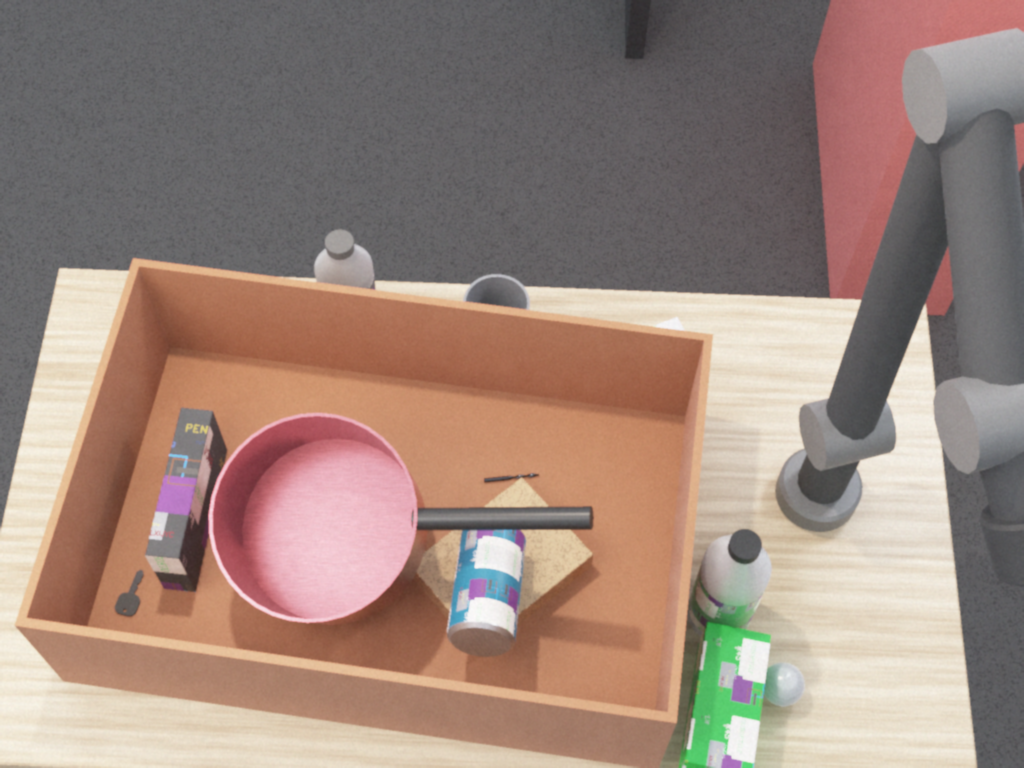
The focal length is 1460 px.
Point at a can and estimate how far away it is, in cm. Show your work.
Pixel: (487, 591)
Endpoints: (479, 655), (493, 530)
Span in pixels = √((493 - 479)² + (655 - 530)²) = 126 px
Physical span ≈ 12.1 cm
Distance from the camera = focal length × physical span / span in pixels = 1460 × 12.1 / 126 = 140.2 cm
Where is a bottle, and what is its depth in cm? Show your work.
Pixel: (729, 582)
Endpoints: (697, 574), (762, 595)
Span in pixels = √((762 - 697)² + (595 - 574)²) = 68 px
Physical span ≈ 6.4 cm
Distance from the camera = focal length × physical span / span in pixels = 1460 × 6.4 / 68 = 137.4 cm
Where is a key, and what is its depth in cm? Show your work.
Pixel: (130, 598)
Endpoints: (123, 614), (142, 570)
Span in pixels = √((142 - 123)² + (614 - 570)²) = 48 px
Physical span ≈ 4.9 cm
Distance from the camera = focal length × physical span / span in pixels = 1460 × 4.9 / 48 = 149.0 cm
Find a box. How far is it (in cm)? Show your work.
Pixel: (186, 500)
Endpoints: (167, 588), (206, 410)
Span in pixels = √((206 - 167)² + (588 - 410)²) = 182 px
Physical span ≈ 18.5 cm
Distance from the camera = focal length × physical span / span in pixels = 1460 × 18.5 / 182 = 148.4 cm
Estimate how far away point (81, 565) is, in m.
1.45
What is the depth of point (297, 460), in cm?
151.8
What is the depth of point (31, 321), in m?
2.63
